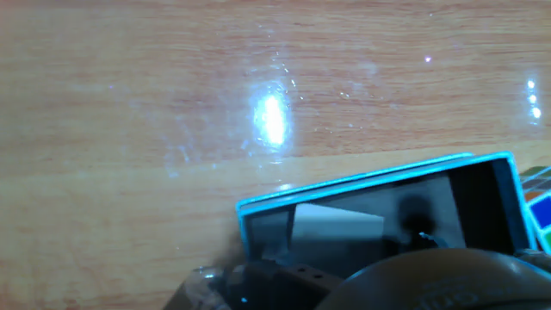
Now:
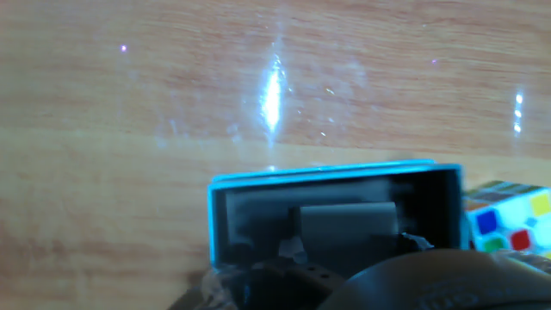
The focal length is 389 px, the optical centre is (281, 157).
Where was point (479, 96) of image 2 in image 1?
[500, 79]
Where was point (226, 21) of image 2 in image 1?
[226, 36]
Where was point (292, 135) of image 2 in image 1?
[311, 146]
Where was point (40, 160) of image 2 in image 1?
[41, 210]
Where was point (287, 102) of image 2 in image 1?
[300, 112]
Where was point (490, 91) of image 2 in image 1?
[509, 73]
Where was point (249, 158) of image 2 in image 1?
[269, 176]
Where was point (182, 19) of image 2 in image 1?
[179, 40]
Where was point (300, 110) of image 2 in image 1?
[315, 119]
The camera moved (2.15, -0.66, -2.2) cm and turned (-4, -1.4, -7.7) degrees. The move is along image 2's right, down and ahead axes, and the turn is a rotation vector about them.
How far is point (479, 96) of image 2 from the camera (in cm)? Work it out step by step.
Match in image 1: (500, 79)
Lens distortion: small
With the camera's turn undone = (500, 79) rotated by (4, 1.4, 7.7) degrees = (527, 81)
Shift in x = 527 - 479 = 48 px
Pixels from centre = 527 - 281 = 246 px
Depth = (focal length × move right - pixels from centre × move ahead) / shift = (389 × 2.15 - 246 × (-2.2)) / 48 = (836.35 - (-541.2)) / 48 = 1377.55 / 48 = 28.7 cm
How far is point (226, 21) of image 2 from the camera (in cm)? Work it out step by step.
Match in image 1: (226, 36)
Lens distortion: small
With the camera's turn undone = (226, 36) rotated by (4, 1.4, 7.7) degrees = (253, 0)
Shift in x = 253 - 226 = 27 px
Pixels from centre = 253 - 281 = -28 px
Depth = (focal length × move right - pixels from centre × move ahead) / shift = (389 × 2.15 - (-28) × (-2.2)) / 27 = (836.35 - 61.6) / 27 = 774.75 / 27 = 28.7 cm
